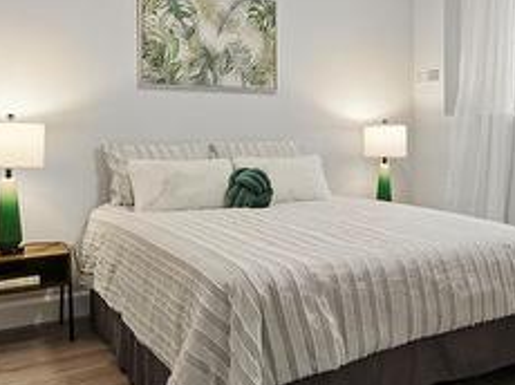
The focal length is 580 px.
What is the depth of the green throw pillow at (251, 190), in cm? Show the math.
Opposite edges: (225, 192), (273, 192)
True size ≈ 27.8 cm
Apparent size = 273 - 225 = 48 px
Depth = focal length × true size / apparent size = 580 × 27.8 / 48 = 335.9 cm
